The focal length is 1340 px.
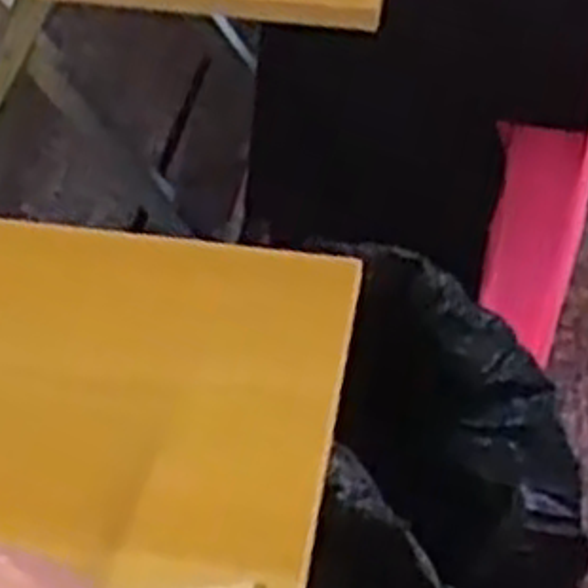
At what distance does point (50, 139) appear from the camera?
48.59 inches

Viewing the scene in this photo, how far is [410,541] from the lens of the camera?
0.738 metres

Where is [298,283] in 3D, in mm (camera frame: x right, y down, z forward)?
(2, -5, 576)

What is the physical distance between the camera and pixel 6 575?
0.288 m

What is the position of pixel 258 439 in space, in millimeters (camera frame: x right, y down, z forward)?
(-14, 57, 532)

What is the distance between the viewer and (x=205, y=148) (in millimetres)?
1308

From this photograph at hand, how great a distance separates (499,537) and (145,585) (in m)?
0.398

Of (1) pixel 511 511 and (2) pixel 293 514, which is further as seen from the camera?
(1) pixel 511 511

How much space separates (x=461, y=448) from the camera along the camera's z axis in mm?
888

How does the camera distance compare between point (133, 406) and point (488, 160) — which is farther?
point (488, 160)

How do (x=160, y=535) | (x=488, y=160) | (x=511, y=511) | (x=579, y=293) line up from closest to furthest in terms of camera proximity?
(x=160, y=535) < (x=511, y=511) < (x=488, y=160) < (x=579, y=293)

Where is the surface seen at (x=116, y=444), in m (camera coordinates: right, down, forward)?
(-0.070, 0.059, 0.528)

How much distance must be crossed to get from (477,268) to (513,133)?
6.77 inches

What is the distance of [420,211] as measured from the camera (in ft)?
3.320

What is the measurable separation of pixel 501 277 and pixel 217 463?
0.547 m

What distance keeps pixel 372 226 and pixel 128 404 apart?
52.6 centimetres

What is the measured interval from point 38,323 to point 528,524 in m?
0.412

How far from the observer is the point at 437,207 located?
3.304ft

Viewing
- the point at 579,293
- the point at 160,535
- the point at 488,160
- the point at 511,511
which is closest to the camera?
the point at 160,535

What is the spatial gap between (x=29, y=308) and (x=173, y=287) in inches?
2.43

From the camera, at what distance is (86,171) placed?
1264 mm

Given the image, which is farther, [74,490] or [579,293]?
[579,293]

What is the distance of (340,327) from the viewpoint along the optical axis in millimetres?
563
